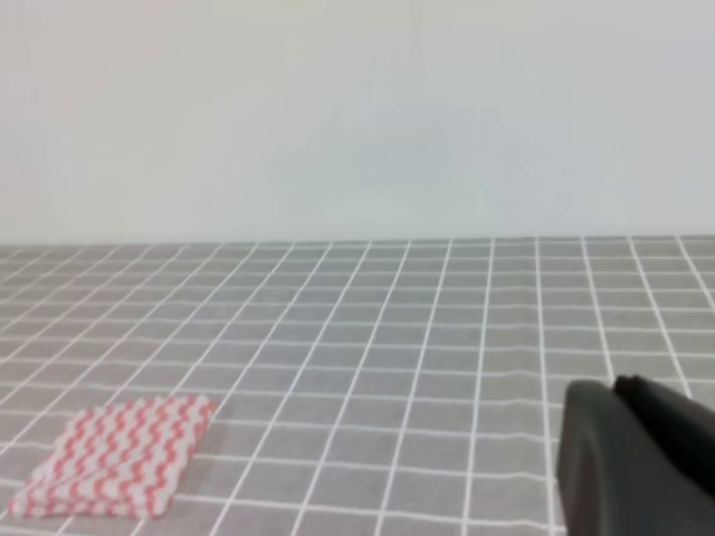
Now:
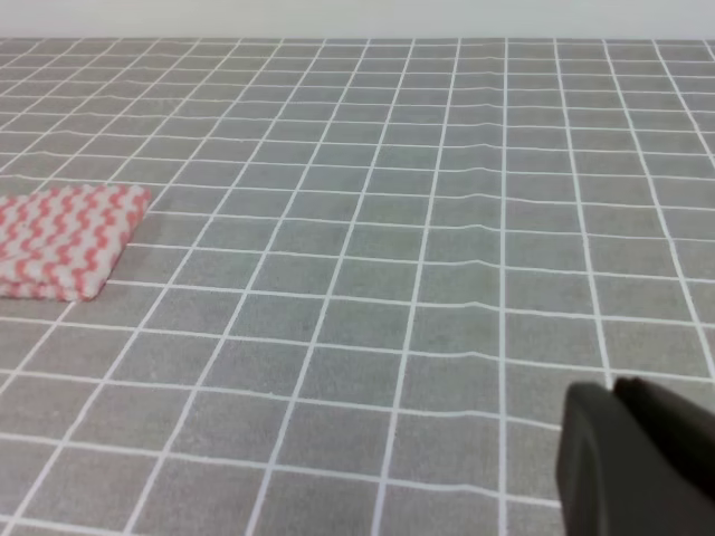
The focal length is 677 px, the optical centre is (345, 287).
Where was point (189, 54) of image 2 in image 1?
[248, 258]
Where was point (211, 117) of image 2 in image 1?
[269, 321]
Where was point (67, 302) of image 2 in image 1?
[137, 519]
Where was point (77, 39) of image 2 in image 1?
[149, 245]
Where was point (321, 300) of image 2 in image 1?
[375, 517]
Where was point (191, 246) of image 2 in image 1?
[251, 456]
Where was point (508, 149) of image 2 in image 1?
[546, 351]
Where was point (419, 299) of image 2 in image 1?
[470, 516]
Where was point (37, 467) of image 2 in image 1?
out of view
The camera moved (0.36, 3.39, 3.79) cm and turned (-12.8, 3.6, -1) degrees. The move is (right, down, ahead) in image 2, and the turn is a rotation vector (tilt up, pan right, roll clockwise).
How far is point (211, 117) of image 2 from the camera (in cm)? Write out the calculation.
Match in image 1: (269, 321)
Lens distortion: small
With the camera's turn undone = (269, 321) rotated by (12.8, -3.6, 1) degrees = (225, 166)
Disparity in y = 166 - 117 = 49 px
Pixels from centre = 166 - 287 = -121 px
Depth = (focal length * move down - pixels from centre * move ahead) / disparity = (677 * 3.39 - (-121) * 3.79) / 49 = (2295.03 - (-458.59)) / 49 = 2753.62 / 49 = 56.2 cm
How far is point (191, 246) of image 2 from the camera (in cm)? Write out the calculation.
Match in image 1: (251, 456)
Lens distortion: small
With the camera's turn undone = (251, 456) rotated by (12.8, -3.6, 1) degrees = (209, 300)
Disparity in y = 300 - 246 = 54 px
Pixels from centre = 300 - 287 = 13 px
Depth = (focal length * move down - pixels from centre * move ahead) / disparity = (677 * 3.39 - 13 * 3.79) / 54 = (2295.03 - 49.27) / 54 = 2245.76 / 54 = 41.6 cm
